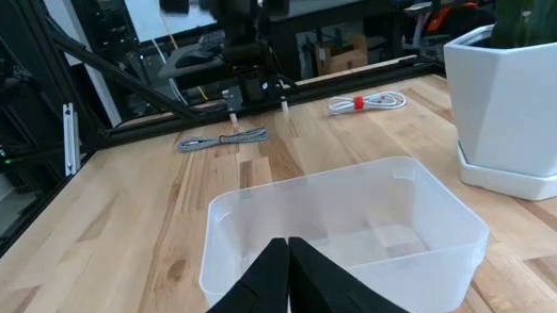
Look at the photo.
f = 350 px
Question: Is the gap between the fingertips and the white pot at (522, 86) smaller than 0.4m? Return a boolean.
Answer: true

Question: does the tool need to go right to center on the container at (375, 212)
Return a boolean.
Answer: true

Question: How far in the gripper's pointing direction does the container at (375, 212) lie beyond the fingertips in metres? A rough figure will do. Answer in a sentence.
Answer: The fingertips would come level with the container at (375, 212) after a forward move of 0.22m.

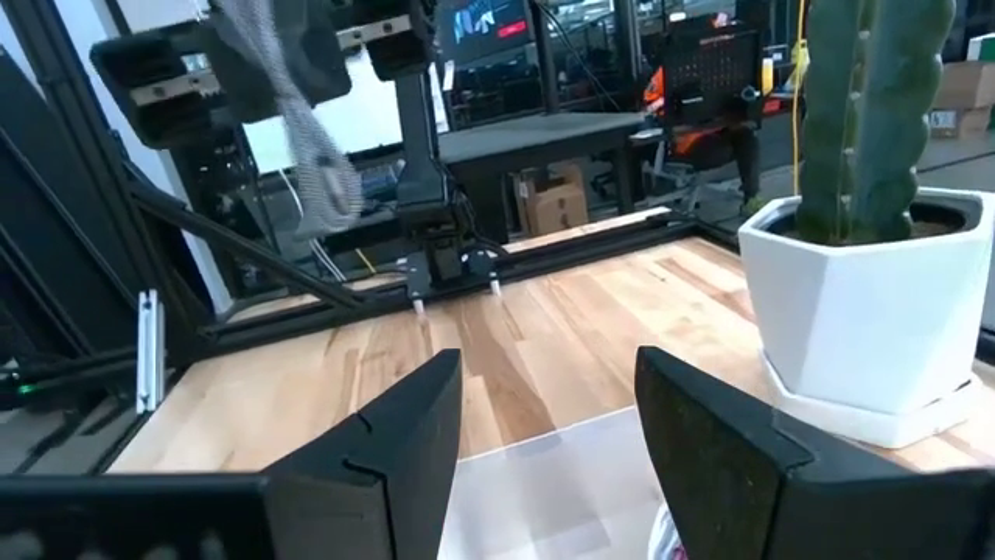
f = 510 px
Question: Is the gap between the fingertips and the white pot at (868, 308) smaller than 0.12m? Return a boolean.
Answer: false

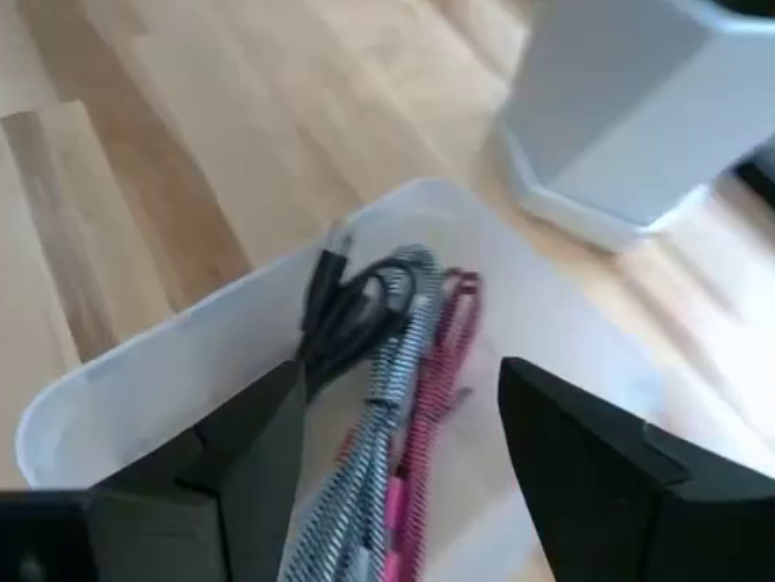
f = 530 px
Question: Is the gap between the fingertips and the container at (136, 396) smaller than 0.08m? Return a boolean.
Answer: false

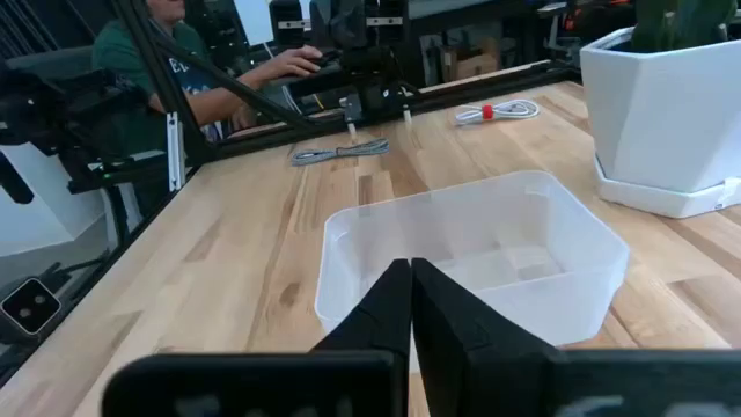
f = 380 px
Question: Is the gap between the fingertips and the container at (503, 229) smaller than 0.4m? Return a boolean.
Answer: true

